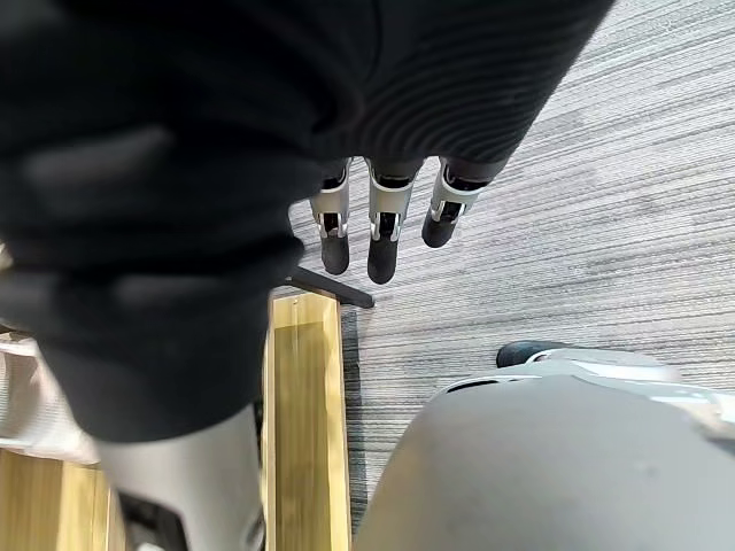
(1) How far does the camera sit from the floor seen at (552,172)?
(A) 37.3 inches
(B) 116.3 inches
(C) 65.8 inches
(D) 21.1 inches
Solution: (D)
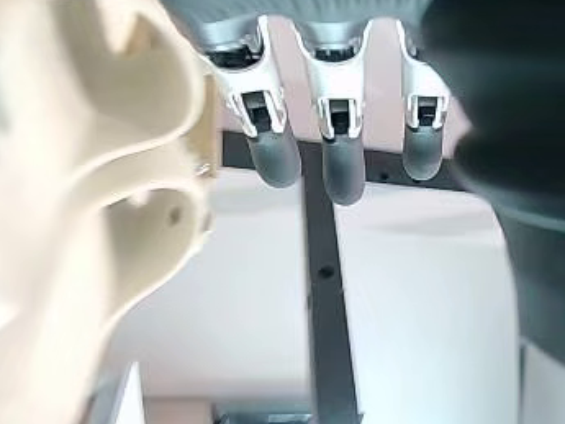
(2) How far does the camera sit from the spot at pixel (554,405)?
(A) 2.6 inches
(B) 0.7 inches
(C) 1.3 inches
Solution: (A)
